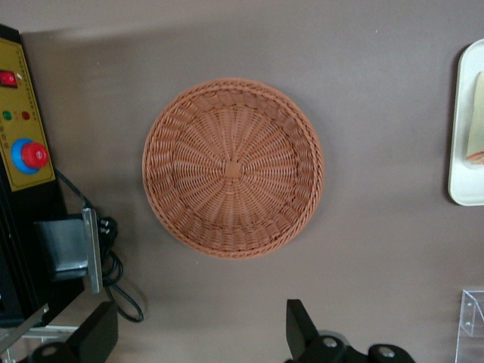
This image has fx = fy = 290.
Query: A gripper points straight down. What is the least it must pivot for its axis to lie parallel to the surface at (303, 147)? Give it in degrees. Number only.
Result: 32
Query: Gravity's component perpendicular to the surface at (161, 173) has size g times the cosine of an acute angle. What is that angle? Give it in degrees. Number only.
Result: 57
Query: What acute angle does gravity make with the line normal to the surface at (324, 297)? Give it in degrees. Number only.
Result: 0
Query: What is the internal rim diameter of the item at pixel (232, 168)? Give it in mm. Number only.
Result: 271
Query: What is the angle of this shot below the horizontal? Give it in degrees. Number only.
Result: 77
